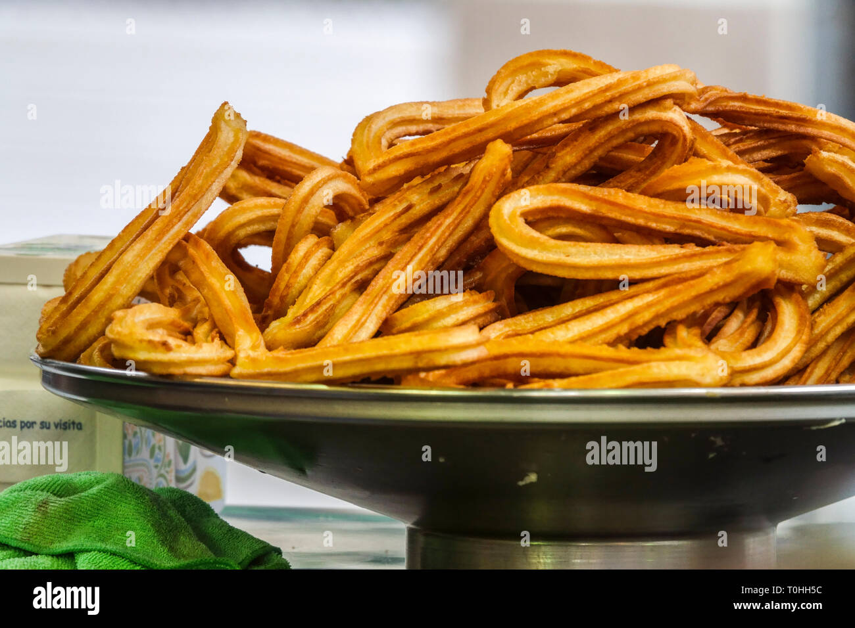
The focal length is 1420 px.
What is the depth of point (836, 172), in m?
0.579
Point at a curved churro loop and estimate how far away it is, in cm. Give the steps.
Pixel: (518, 124)
Opposite edges: (356, 170), (692, 73)
Size in pixels = sqrt((692 - 356)^2 + (170 - 73)^2) = 350 px
Physical size ≈ 13.8 cm
Distance from the camera = focal length * physical size / size in pixels = 1420 * 13.8 / 350 = 56.0 cm
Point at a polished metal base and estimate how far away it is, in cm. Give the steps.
Pixel: (592, 553)
Opposite edges: (407, 553), (774, 553)
Size in pixels = 774 - 407 = 367 px
Physical size ≈ 14.1 cm
Distance from the camera = focal length * physical size / size in pixels = 1420 * 14.1 / 367 = 54.6 cm
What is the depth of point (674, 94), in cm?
56.6
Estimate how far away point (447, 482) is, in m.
0.514
